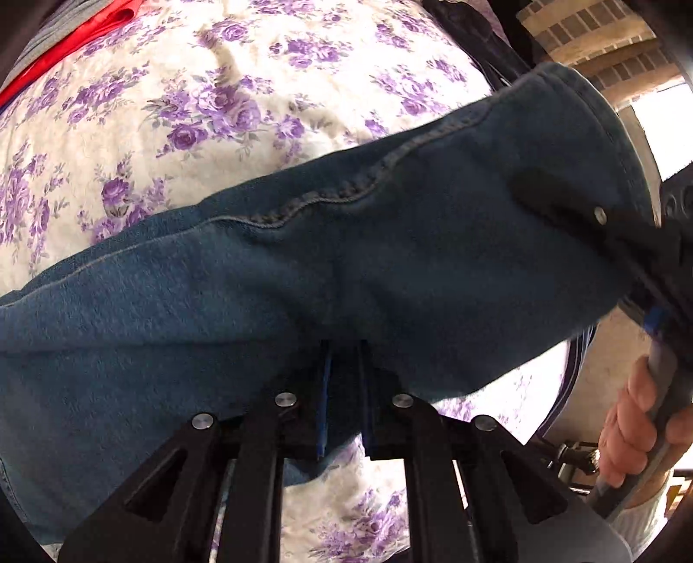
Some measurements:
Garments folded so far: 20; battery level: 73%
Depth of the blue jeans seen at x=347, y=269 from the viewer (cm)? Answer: 11.3 cm
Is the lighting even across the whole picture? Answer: No, the right side has very bright patches while the gripper in the foreground is quite dark.
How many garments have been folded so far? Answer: So far, 20 garments have been folded.
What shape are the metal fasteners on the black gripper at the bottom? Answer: Small and round
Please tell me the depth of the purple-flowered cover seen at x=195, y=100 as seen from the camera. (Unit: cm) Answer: 10.8 cm
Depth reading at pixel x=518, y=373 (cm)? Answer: 18.5 cm
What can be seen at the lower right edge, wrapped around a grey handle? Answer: It is a person's hand.
